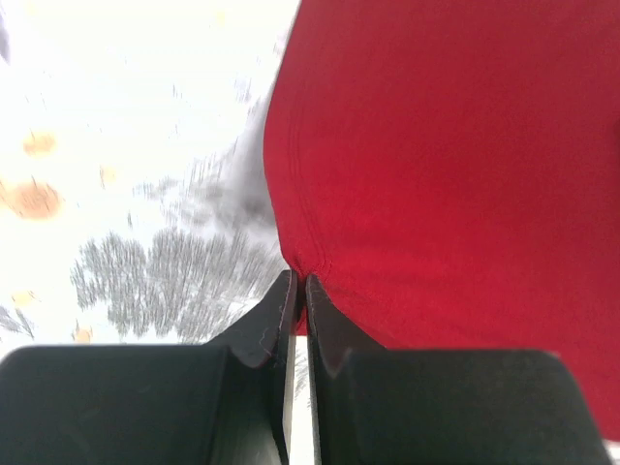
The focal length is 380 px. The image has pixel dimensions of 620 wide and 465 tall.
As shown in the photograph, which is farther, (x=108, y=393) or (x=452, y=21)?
(x=452, y=21)

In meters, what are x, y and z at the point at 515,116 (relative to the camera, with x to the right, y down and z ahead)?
(0.164, -0.092, 0.289)

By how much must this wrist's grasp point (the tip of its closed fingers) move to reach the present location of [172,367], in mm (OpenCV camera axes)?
(-10, -6, -116)

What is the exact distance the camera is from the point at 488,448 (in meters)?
0.029

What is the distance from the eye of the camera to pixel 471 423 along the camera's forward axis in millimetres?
30

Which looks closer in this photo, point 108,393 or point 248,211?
point 108,393

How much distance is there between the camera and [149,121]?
255 mm

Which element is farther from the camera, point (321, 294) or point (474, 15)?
point (474, 15)

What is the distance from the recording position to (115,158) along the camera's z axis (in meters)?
0.254

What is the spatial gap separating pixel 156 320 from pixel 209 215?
0.086 meters

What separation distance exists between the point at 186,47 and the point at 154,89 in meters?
0.035

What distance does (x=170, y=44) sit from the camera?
0.820 ft

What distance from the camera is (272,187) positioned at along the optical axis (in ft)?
0.880

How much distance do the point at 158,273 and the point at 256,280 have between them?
70 mm

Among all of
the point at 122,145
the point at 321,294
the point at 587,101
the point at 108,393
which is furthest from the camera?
the point at 587,101

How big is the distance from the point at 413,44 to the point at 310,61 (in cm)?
7.6

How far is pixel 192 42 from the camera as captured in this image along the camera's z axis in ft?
0.828

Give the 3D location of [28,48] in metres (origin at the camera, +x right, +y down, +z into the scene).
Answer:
(-0.172, -0.117, 0.235)

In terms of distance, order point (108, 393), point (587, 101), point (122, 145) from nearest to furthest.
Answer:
point (108, 393)
point (122, 145)
point (587, 101)

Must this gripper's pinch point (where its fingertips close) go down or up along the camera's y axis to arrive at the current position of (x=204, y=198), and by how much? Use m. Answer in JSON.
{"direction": "up", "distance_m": 0.045}

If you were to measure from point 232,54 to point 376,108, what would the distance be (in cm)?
10.7

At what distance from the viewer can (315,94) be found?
0.265 metres

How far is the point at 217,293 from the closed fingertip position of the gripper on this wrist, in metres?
0.146

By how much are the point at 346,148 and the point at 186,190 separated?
116mm

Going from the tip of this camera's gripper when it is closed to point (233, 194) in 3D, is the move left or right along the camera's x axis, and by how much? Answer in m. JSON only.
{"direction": "left", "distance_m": 0.047}

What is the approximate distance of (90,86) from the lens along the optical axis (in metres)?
0.245

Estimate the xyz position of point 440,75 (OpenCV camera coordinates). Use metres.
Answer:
(0.101, -0.118, 0.277)
